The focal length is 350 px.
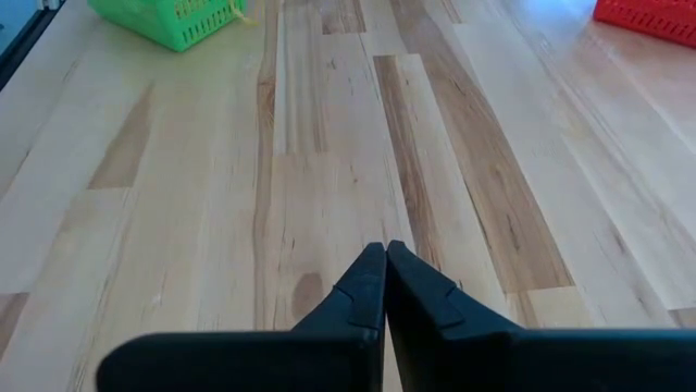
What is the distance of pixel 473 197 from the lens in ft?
0.77

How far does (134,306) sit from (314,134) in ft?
0.52

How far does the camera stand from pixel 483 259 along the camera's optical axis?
210 mm

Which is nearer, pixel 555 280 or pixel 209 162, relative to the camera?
pixel 555 280

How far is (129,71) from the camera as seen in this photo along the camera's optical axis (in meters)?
0.31

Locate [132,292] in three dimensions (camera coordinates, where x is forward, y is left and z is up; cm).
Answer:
(19.6, 12.4, -5.4)

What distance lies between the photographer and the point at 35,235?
21.5cm

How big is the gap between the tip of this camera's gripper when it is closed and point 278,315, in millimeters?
106

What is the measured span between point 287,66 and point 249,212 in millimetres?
154

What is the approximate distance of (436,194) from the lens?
23.7cm

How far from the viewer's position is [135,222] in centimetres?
22.1

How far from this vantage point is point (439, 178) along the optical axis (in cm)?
24.5

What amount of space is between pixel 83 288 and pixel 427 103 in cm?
26.5

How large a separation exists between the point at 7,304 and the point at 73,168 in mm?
96

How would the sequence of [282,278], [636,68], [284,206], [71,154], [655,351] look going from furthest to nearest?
[636,68], [71,154], [284,206], [282,278], [655,351]

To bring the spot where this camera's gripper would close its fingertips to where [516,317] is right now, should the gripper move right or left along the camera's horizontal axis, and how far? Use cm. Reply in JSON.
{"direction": "right", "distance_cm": 7.8}

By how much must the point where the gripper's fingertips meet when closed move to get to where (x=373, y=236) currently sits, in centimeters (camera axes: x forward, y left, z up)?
(10.9, -0.1, -0.6)

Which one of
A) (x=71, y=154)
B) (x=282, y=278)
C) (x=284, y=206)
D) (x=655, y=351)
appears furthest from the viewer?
(x=71, y=154)

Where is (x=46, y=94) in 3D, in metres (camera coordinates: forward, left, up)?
(0.290, 0.256, 0.085)

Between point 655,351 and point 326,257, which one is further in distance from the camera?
point 326,257

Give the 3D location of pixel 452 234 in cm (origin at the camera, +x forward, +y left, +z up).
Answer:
(22.0, -6.2, -2.4)

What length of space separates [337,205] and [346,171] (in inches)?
1.13

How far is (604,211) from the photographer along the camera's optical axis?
9.06 inches

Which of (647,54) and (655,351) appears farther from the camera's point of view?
(647,54)

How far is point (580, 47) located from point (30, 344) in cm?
47.0

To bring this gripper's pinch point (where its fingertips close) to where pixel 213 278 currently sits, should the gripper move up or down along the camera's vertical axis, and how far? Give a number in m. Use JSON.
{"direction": "down", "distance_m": 0.028}

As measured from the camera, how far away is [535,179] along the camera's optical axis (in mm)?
245
